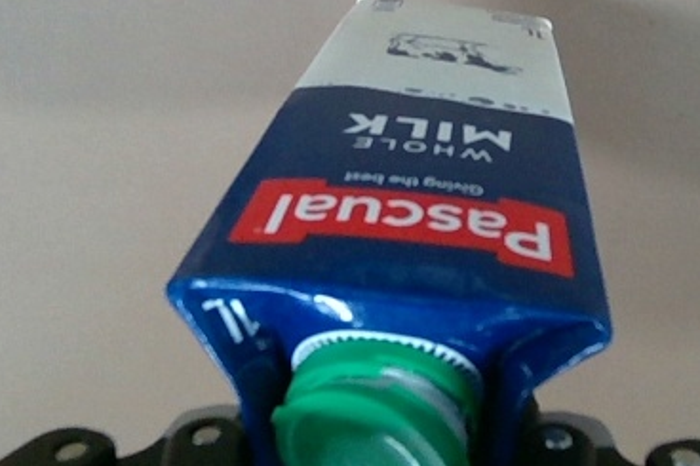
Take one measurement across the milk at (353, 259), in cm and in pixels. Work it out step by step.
Actual span ≈ 6.5 cm
Edges: (231, 184), (549, 379)
Span in the image = √((549 - 231)² + (379 - 184)²) = 373 px
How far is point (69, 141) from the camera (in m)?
0.46
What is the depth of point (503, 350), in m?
0.12
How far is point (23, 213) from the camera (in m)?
0.48
